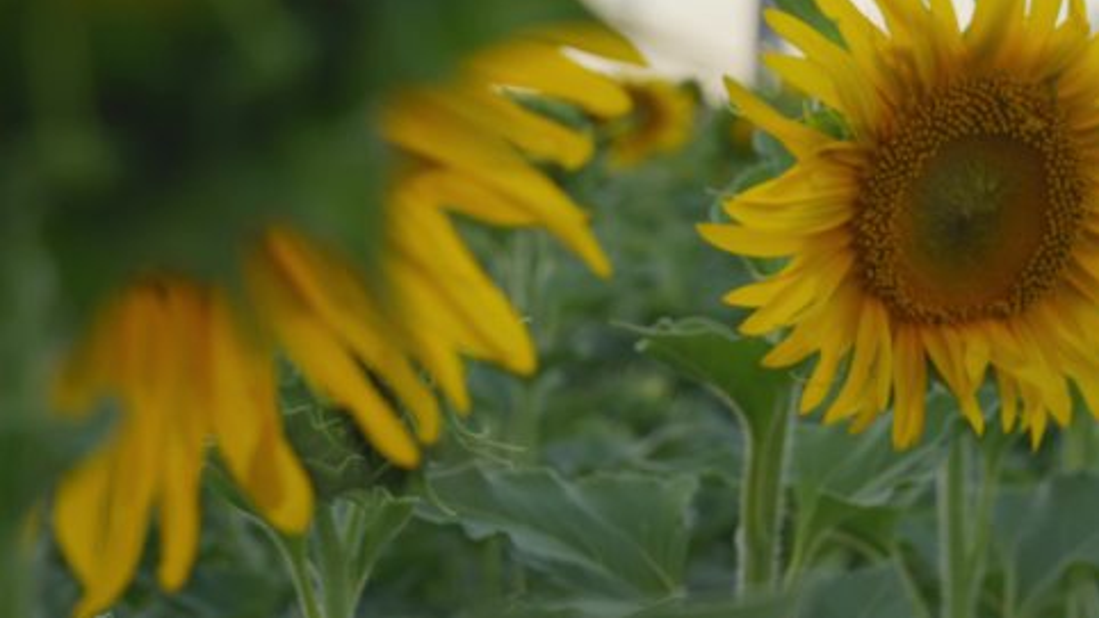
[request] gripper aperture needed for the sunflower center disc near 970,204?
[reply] 0.3 feet
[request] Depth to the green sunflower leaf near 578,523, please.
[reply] 4.3 feet
